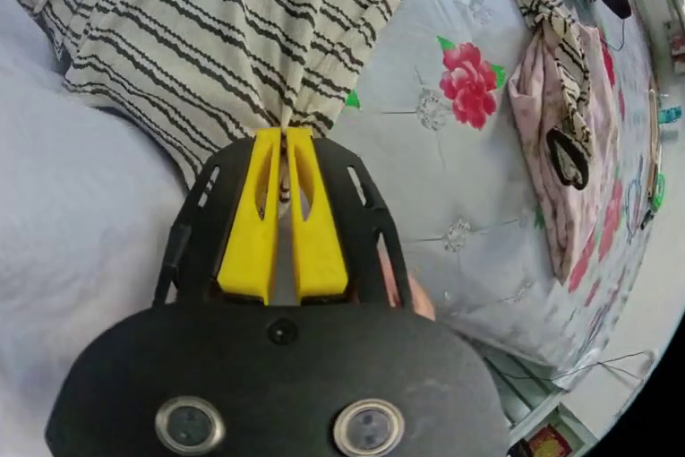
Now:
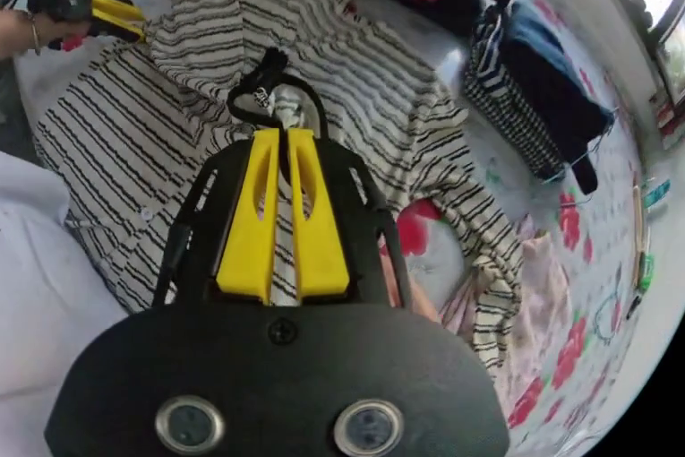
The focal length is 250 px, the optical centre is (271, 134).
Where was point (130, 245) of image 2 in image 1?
out of view
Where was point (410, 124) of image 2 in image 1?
out of view
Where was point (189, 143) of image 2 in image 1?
out of view
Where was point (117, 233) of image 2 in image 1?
out of view
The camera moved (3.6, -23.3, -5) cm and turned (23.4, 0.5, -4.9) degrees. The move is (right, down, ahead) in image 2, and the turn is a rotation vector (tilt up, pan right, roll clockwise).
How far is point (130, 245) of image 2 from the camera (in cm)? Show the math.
Same point in image 1: out of view, so can't triangulate
Depth by eye ≈ 29.5 cm
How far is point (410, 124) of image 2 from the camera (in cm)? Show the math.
Same point in image 1: out of view, so can't triangulate
Depth by eye ≈ 39.9 cm
